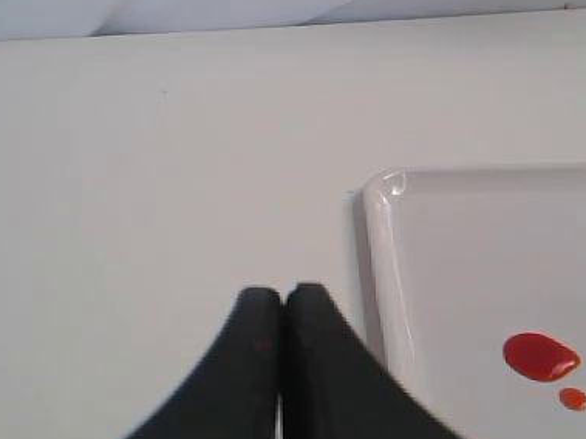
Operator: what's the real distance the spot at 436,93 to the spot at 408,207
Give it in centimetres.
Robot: 15.3 centimetres
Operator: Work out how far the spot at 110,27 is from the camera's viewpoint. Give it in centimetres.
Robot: 66.8 centimetres
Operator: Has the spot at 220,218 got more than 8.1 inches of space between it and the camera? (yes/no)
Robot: yes
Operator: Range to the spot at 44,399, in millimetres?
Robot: 347 millimetres
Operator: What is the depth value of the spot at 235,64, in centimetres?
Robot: 62.1 centimetres
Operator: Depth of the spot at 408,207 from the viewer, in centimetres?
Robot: 45.3 centimetres
